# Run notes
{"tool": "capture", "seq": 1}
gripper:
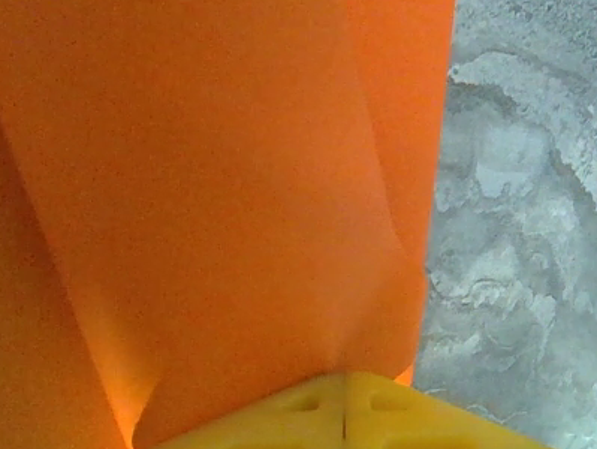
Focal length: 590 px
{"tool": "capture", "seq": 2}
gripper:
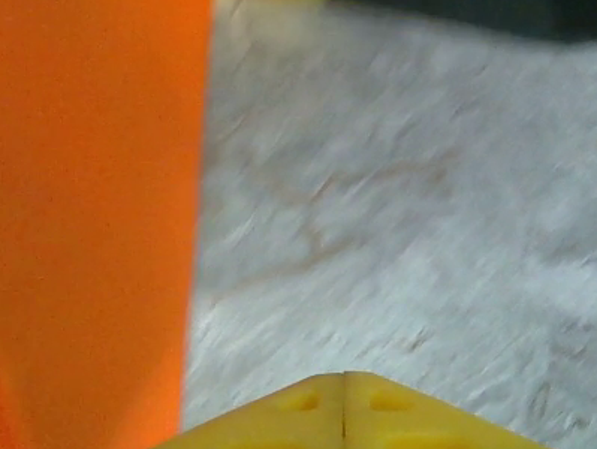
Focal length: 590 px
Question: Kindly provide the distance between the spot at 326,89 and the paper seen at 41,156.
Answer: Approximately 66 millimetres

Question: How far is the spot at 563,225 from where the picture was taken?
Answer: Approximately 226 millimetres

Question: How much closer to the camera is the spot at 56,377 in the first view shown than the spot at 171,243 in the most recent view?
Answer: 50 millimetres

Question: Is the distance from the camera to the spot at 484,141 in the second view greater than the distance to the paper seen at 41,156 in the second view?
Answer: Yep

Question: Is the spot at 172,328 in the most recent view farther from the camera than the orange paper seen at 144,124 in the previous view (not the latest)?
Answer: Yep

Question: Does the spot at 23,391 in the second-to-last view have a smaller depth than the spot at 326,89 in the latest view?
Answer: Yep

